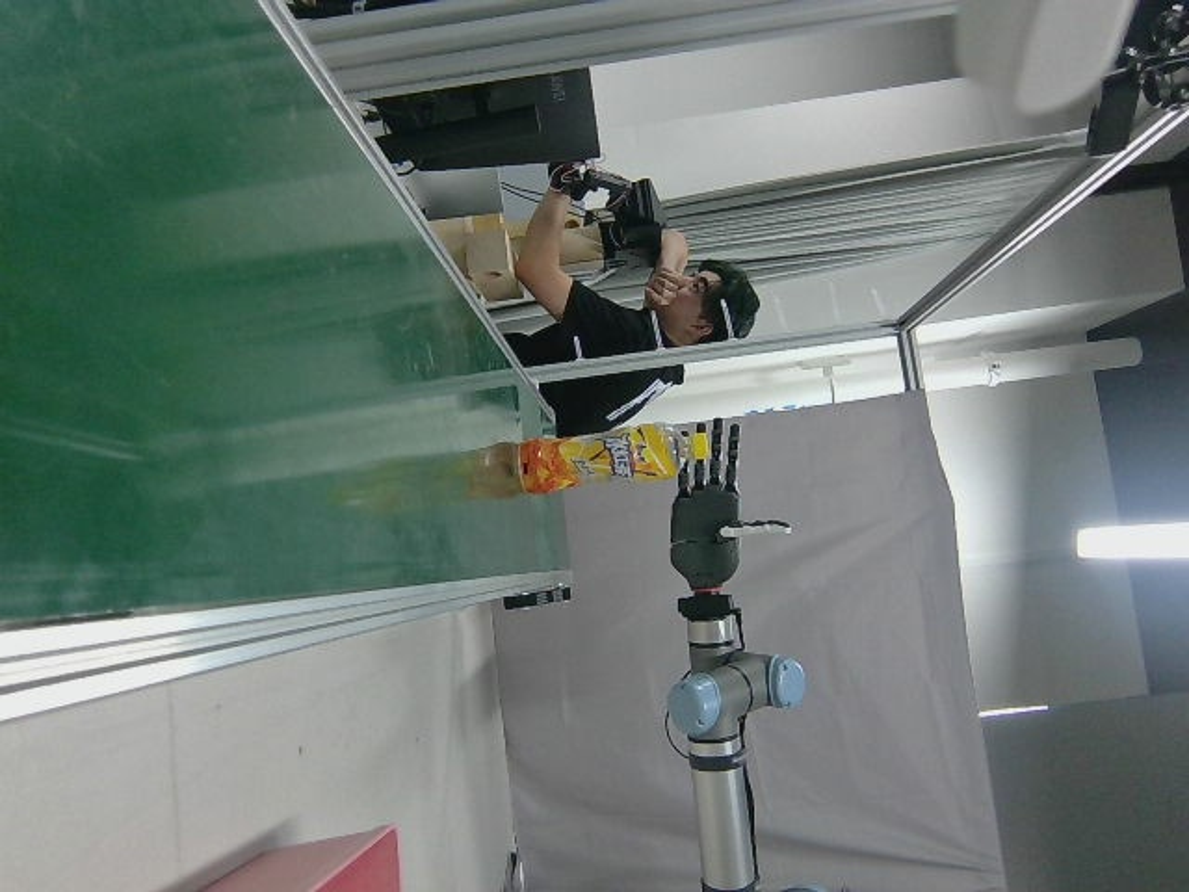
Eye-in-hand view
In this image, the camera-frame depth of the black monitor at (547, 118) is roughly 128.2 cm.
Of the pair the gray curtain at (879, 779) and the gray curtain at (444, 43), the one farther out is the gray curtain at (879, 779).
